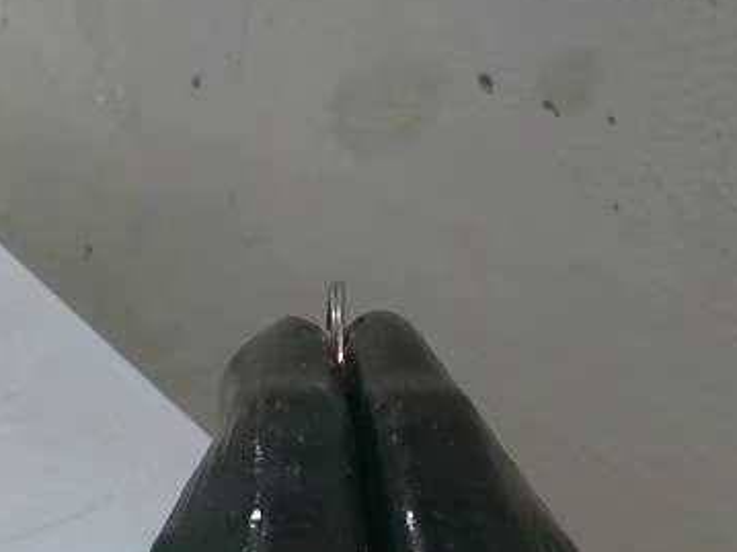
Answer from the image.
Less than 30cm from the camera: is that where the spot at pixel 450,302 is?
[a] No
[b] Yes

a

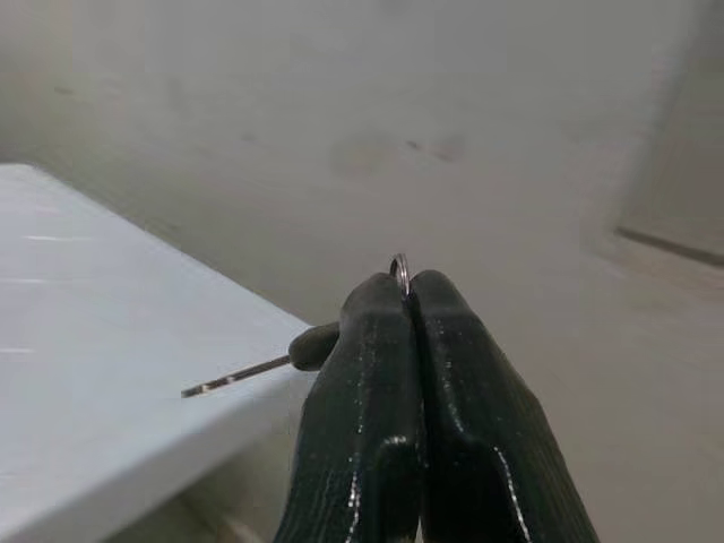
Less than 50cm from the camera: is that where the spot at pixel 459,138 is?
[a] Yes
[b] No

a

